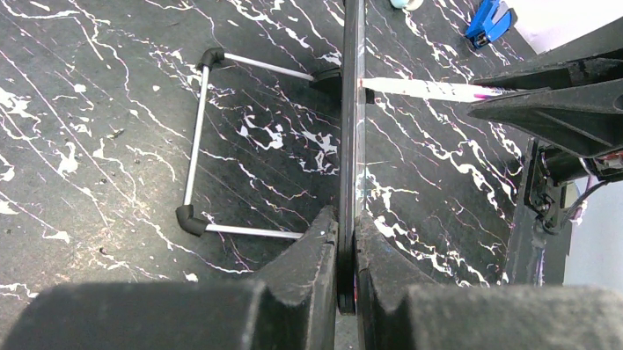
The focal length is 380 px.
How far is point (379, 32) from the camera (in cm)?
46.6
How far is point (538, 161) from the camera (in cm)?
57.6
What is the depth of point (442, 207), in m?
0.437
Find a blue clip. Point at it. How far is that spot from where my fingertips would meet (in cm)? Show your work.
Where the fingertips would meet: pixel (345, 216), depth ≈ 14.9 cm
Blue clip: pixel (494, 19), depth ≈ 59.1 cm
Ahead = object depth − fingertip depth = 59.1 − 14.9 = 44.2 cm
Right of the fingertips ≈ 22.6 cm
Down from the fingertips ≈ -25.4 cm
Total distance = √(ahead² + right² + down²) = √(44.2² + 22.6² + (-25.4)²) = 55.8 cm
